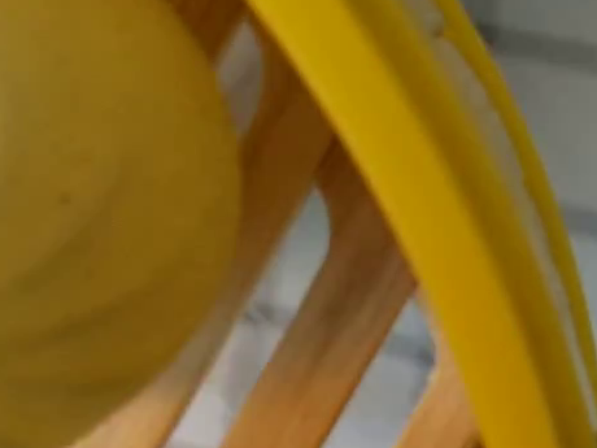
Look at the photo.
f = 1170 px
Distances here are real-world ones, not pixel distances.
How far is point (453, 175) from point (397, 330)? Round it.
~0.23 m
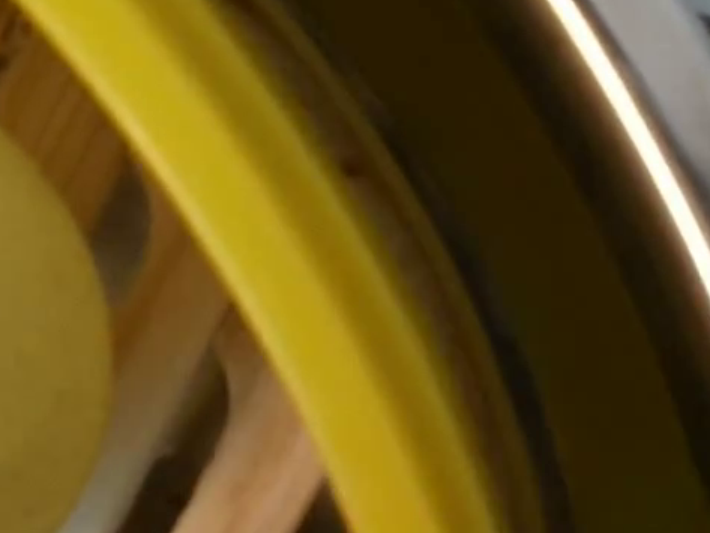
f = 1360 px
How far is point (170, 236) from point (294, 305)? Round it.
~0.04 m
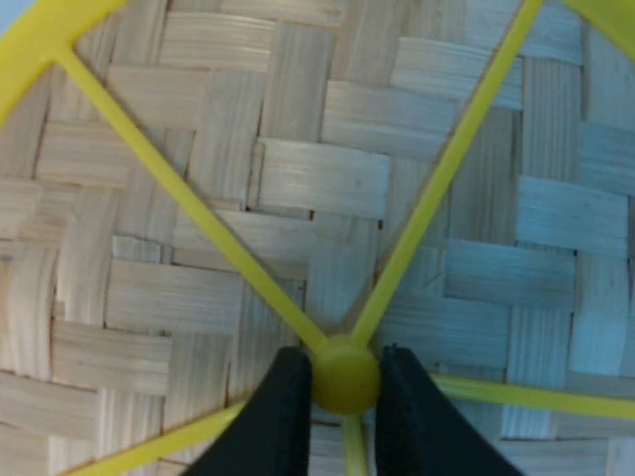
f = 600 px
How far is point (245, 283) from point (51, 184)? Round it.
~0.05 m
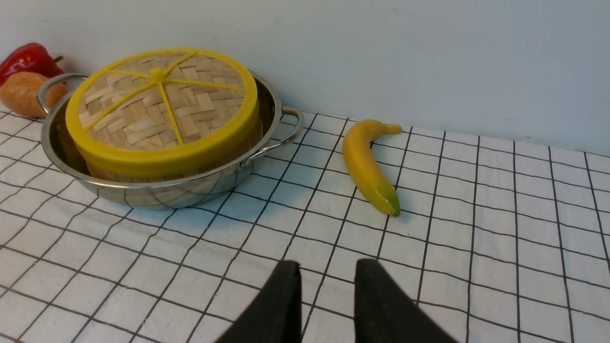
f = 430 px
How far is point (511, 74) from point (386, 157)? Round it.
~0.19 m
